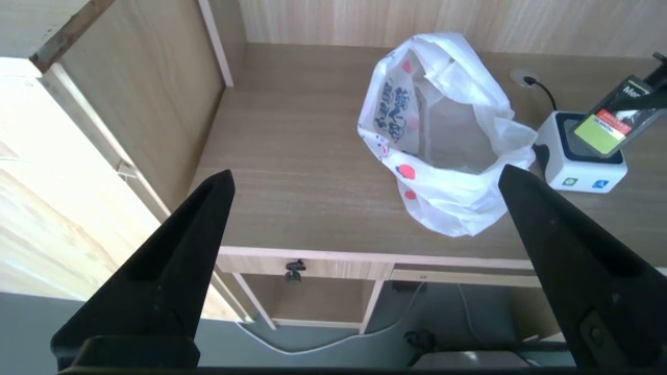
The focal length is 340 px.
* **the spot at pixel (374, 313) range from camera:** 112cm.
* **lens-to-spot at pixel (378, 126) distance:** 54cm.
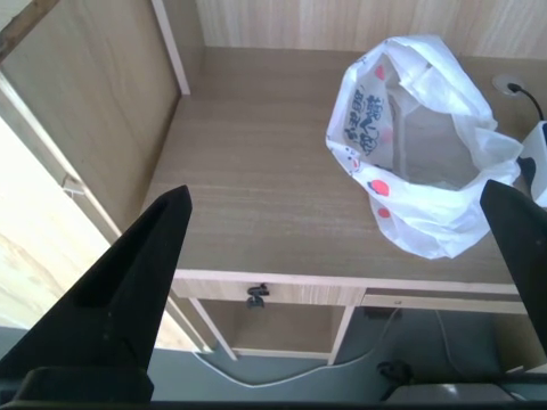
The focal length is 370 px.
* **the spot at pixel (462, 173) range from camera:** 54cm.
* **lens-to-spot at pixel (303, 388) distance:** 104cm.
